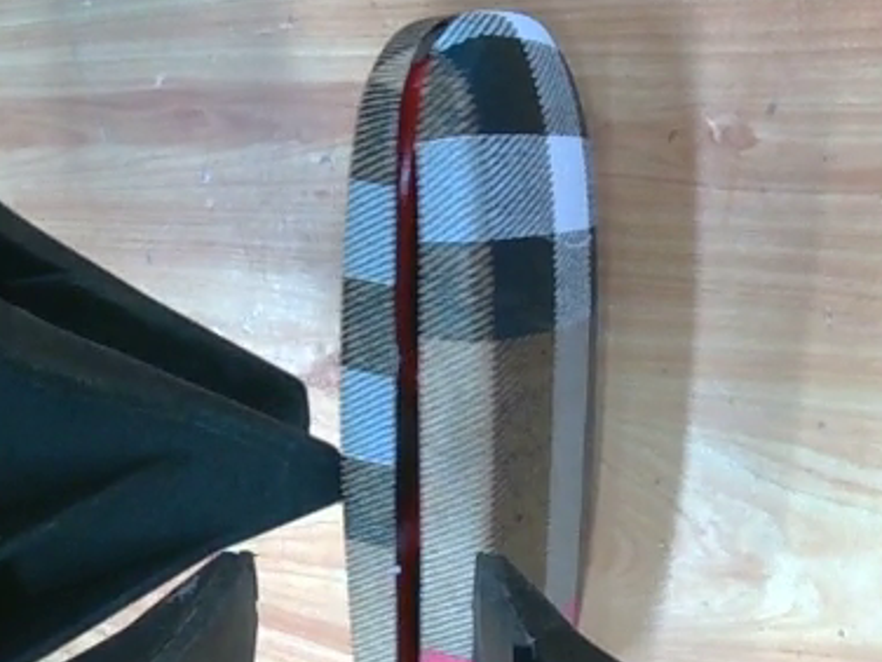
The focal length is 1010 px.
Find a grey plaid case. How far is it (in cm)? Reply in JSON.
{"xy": [503, 149], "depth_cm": 16.8}
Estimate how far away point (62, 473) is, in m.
0.163
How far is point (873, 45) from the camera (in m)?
0.180
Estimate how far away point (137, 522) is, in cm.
17.7
